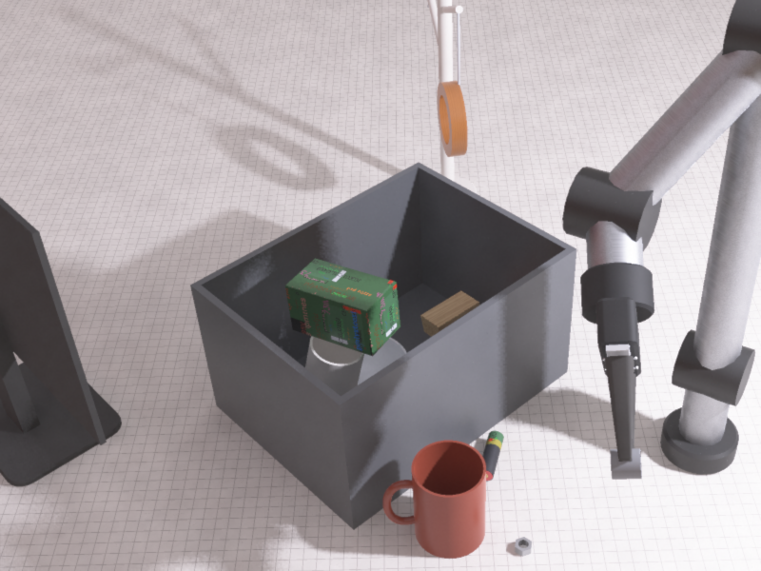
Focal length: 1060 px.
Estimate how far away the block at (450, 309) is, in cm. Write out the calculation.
Physical size ≈ 7.7 cm
Edges: (423, 327), (470, 297)
Size in pixels = sqrt((470 - 423)^2 + (327 - 297)^2) = 56 px
Distance from the camera = focal length * physical size / size in pixels = 1060 * 7.7 / 56 = 145.8 cm
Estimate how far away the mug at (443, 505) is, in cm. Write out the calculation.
Physical size ≈ 12.8 cm
Edges: (416, 537), (483, 458)
Size in pixels = sqrt((483 - 416)^2 + (537 - 458)^2) = 104 px
Distance from the camera = focal length * physical size / size in pixels = 1060 * 12.8 / 104 = 130.5 cm
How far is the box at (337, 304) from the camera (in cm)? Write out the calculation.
Physical size ≈ 15.2 cm
Edges: (287, 290), (400, 323)
Size in pixels = sqrt((400 - 287)^2 + (323 - 290)^2) = 118 px
Distance from the camera = focal length * physical size / size in pixels = 1060 * 15.2 / 118 = 136.5 cm
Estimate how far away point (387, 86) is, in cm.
218.7
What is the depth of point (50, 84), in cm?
227.6
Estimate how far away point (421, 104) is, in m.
2.12
